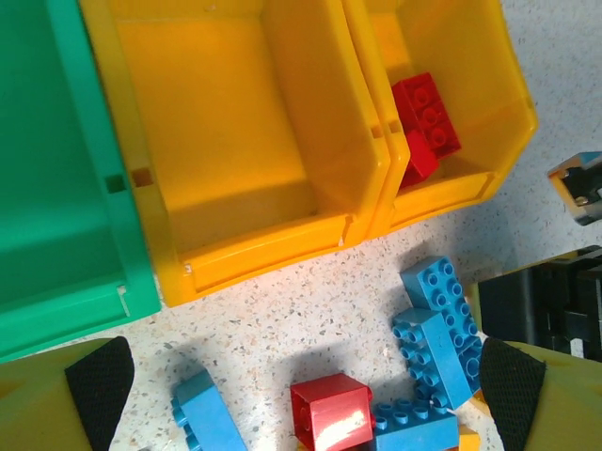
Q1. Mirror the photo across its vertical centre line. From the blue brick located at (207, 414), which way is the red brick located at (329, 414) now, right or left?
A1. left

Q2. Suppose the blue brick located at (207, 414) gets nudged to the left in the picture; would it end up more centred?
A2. no

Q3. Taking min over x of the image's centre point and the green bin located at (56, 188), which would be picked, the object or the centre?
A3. the object

